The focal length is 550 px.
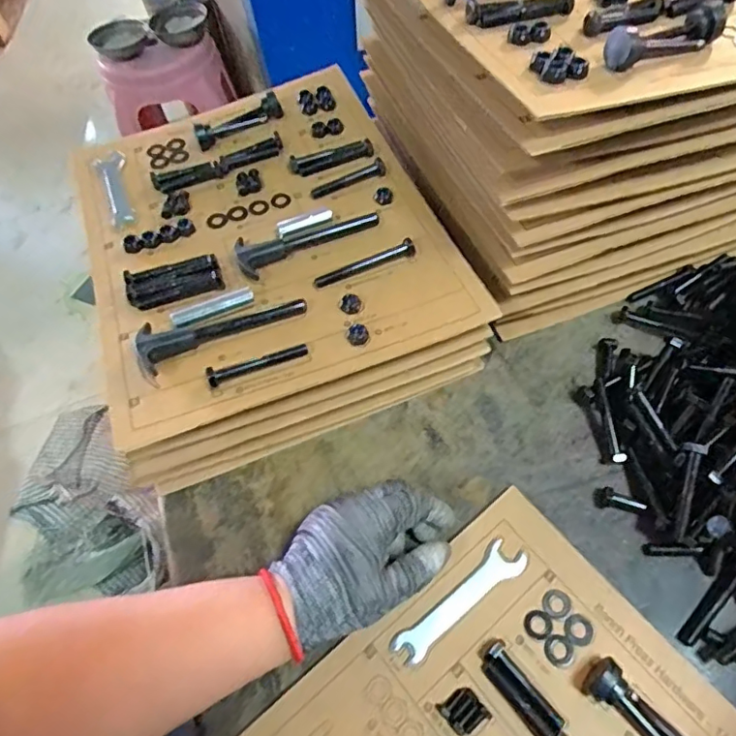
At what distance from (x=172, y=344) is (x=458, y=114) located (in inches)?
11.44

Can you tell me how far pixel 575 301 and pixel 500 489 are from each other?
0.201 m

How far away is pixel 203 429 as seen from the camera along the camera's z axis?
41.4 cm

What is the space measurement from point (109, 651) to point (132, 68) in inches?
56.24

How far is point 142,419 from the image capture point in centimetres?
40.7

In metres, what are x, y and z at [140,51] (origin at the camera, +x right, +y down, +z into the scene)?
(-0.556, -0.777, 1.357)

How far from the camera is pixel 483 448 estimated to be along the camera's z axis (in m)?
0.474

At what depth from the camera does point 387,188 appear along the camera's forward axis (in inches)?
20.47

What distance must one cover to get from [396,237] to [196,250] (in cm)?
17.9

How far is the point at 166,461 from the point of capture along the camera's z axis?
17.01 inches

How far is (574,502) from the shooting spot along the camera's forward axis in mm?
443

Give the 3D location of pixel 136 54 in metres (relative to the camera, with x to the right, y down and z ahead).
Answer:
(-0.570, -0.772, 1.362)

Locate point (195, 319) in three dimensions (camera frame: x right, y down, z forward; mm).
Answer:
(-136, -39, 445)

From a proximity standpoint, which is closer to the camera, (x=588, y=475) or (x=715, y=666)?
(x=715, y=666)

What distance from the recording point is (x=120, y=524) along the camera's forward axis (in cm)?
87.7

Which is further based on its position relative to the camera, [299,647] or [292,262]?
[292,262]

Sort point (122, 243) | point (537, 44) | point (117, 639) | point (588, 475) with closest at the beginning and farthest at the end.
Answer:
point (117, 639), point (537, 44), point (588, 475), point (122, 243)

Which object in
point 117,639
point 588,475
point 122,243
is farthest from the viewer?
point 122,243

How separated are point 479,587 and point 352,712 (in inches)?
4.66

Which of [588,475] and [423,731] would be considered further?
[588,475]

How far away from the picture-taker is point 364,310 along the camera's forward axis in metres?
0.455

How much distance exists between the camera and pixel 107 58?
136.8 centimetres

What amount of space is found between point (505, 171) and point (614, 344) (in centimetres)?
21.6
